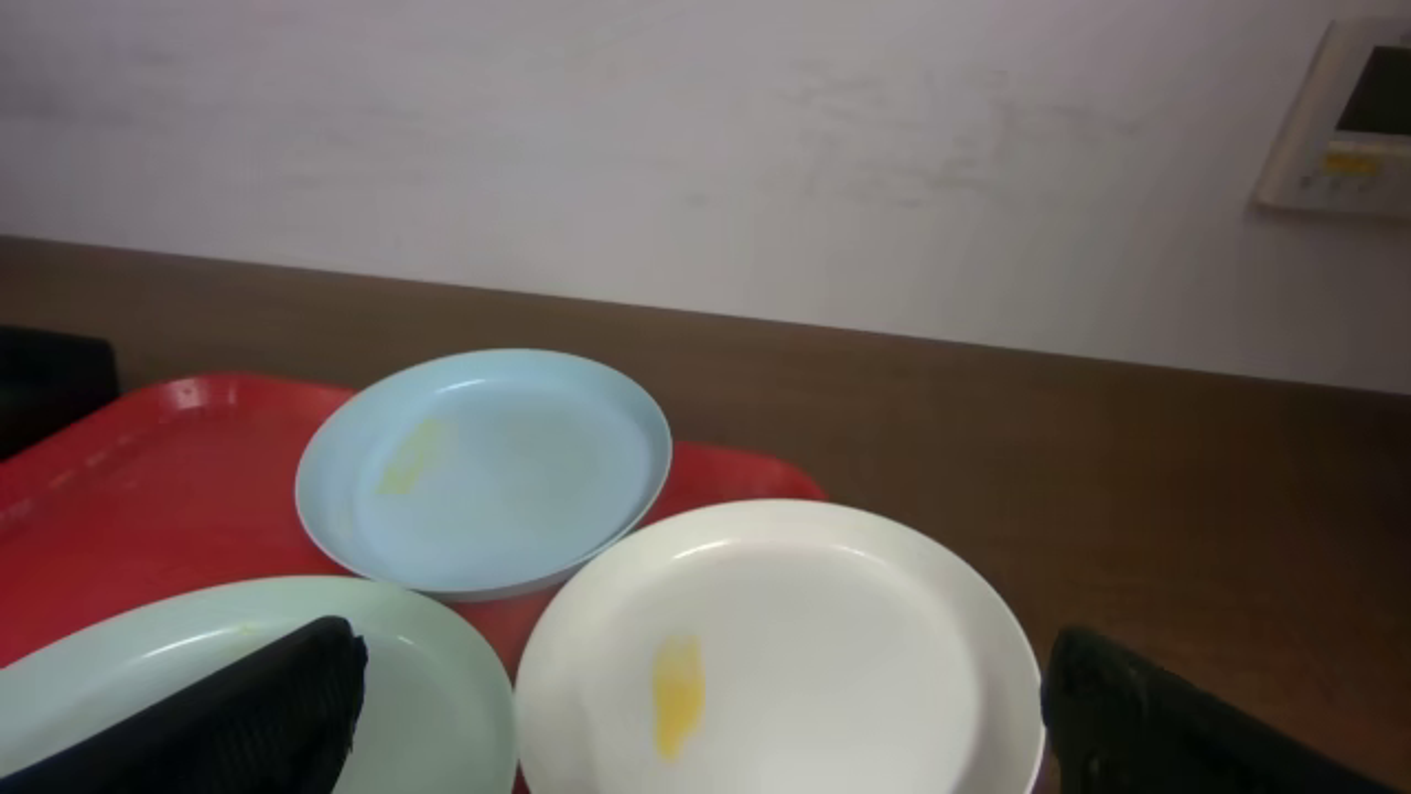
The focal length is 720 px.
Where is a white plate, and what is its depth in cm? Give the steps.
Position in the image: (777, 651)
Endpoints: (528, 647), (1028, 647)
Apparent size = 1028 − 528 = 500 px
Actual size ≈ 18.5 cm
Depth = focal length × actual size / apparent size = 720 × 18.5 / 500 = 26.6 cm
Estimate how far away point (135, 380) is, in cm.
46.5
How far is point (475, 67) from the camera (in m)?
0.556
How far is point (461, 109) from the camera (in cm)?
57.3
